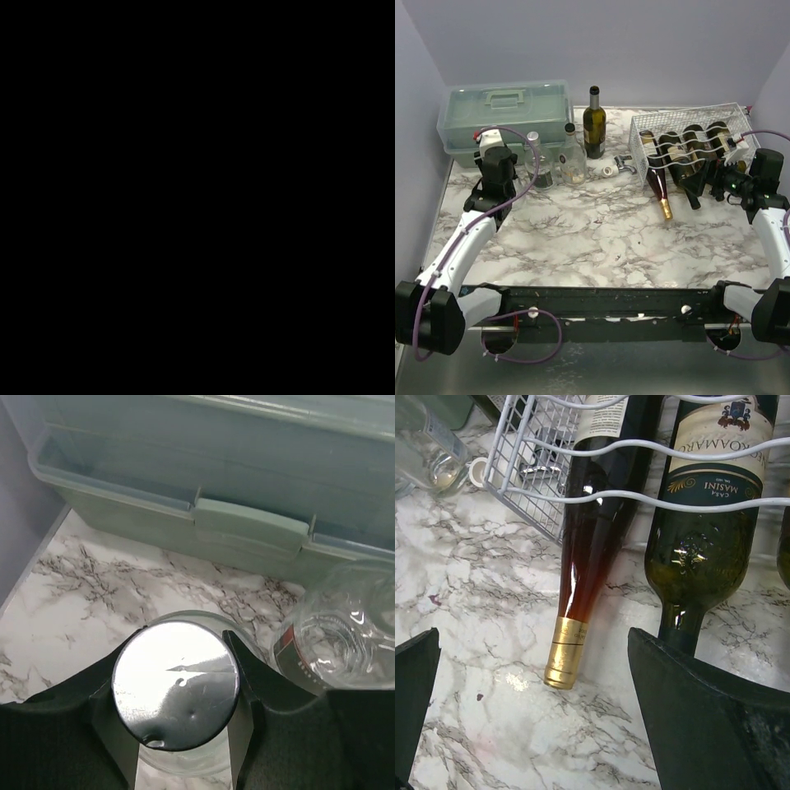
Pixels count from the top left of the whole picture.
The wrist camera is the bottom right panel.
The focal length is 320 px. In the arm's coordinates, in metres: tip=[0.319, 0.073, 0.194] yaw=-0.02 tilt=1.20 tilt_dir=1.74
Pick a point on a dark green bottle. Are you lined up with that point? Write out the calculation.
Dark green bottle: at (703, 535)
Spot straight below the gripper: (623, 663)
Error right in the picture ~ 0.081 m
Error up in the picture ~ 0.080 m
Picture right, in the arm's axes = (cos(yaw), sin(yaw)) = (cos(-0.02), sin(-0.02)) = (1.000, -0.020)
Picture up, in the arm's axes = (-sin(yaw), cos(yaw)) = (0.020, 1.000)
Move = error right * picture right + error up * picture up = 0.081 * (1.000, -0.020) + 0.080 * (0.020, 1.000) = (0.083, 0.078) m
New position = tip + move = (0.319, 0.073) + (0.083, 0.078) = (0.402, 0.151) m
Length of the move = sqrt(0.083**2 + 0.078**2) = 0.114 m
Lined up (within 0.02 m)? 0.114 >= 0.02, so no
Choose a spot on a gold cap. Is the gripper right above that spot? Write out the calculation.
Gold cap: at (567, 654)
Spot straight below the gripper: (623, 663)
Error right in the picture ~ -0.038 m
Error up in the picture ~ 0.006 m
Picture right, in the arm's axes = (cos(yaw), sin(yaw)) = (cos(-0.02), sin(-0.02)) = (1.000, -0.020)
Picture up, in the arm's axes = (-sin(yaw), cos(yaw)) = (0.020, 1.000)
Move = error right * picture right + error up * picture up = -0.038 * (1.000, -0.020) + 0.006 * (0.020, 1.000) = (-0.038, 0.007) m
New position = tip + move = (0.319, 0.073) + (-0.038, 0.007) = (0.281, 0.080) m
Length of the move = sqrt((-0.038)**2 + 0.007**2) = 0.039 m
Lined up (within 0.02 m)? 0.039 >= 0.02, so no
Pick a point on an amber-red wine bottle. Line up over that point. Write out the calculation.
Amber-red wine bottle: at (596, 552)
Spot straight below the gripper: (623, 663)
Error right in the picture ~ -0.002 m
Error up in the picture ~ 0.090 m
Picture right, in the arm's axes = (cos(yaw), sin(yaw)) = (cos(-0.02), sin(-0.02)) = (1.000, -0.020)
Picture up, in the arm's axes = (-sin(yaw), cos(yaw)) = (0.020, 1.000)
Move = error right * picture right + error up * picture up = -0.002 * (1.000, -0.020) + 0.090 * (0.020, 1.000) = (0.000, 0.090) m
New position = tip + move = (0.319, 0.073) + (0.000, 0.090) = (0.319, 0.163) m
Length of the move = sqrt(0.000**2 + 0.090**2) = 0.090 m
Lined up before the move (within 0.02 m)? 0.090 >= 0.02, so no
